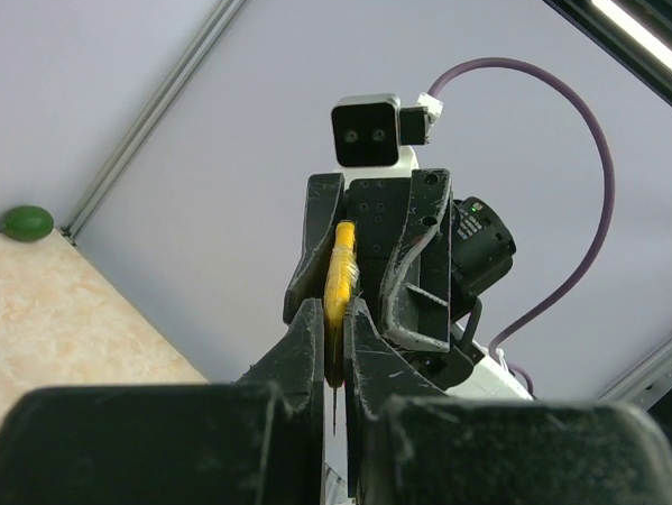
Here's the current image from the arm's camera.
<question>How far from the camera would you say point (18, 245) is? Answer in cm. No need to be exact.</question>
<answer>Somewhere near 80 centimetres.</answer>
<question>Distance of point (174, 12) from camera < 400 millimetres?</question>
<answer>No.</answer>
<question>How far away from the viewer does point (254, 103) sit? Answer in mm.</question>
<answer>870 millimetres from the camera.</answer>
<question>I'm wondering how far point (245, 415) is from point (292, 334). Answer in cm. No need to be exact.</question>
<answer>Looks like 8 centimetres.</answer>
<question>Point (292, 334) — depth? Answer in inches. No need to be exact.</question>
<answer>It's roughly 4 inches from the lens.</answer>
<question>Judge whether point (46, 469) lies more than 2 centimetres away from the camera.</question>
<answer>Yes.</answer>
